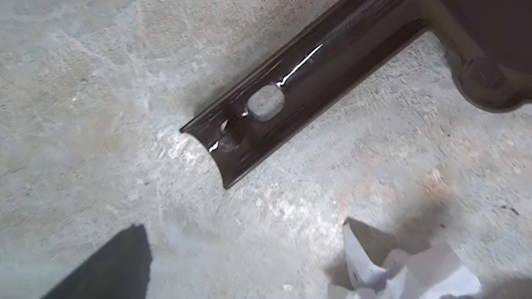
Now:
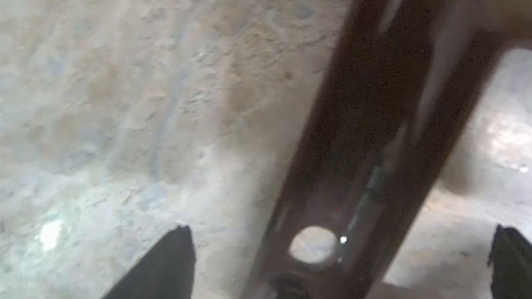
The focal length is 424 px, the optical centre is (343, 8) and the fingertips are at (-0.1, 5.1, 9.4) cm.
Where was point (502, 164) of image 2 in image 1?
[473, 171]
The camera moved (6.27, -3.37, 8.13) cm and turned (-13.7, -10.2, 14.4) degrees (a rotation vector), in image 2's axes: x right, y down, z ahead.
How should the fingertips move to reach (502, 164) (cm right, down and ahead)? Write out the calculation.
In image 1: (473, 171)
Lens distortion: small
Corrected for the turn = (473, 171) rotated by (13.7, 10.2, -14.4) degrees = (577, 24)
Disparity in y = 24 - 164 = -140 px
Pixels from centre = 24 - 8 = 16 px
Depth = (focal length * move down - pixels from centre * move ahead) / disparity = (424 * (-3.37) - 16 * 8.13) / (-140) = (-1428.88 - 130.08) / (-140) = -1558.96 / (-140) = 11.1 cm
Right of the camera ≈ 4.2 cm
Down from the camera ≈ 3.8 cm
Offset = (right, down, depth) - fingertips = (4.2, 3.8, 11.1) - (-0.1, 5.1, 9.4) = (4.3, -1.3, 1.7) cm
Would closing now pinch that exact spot? no
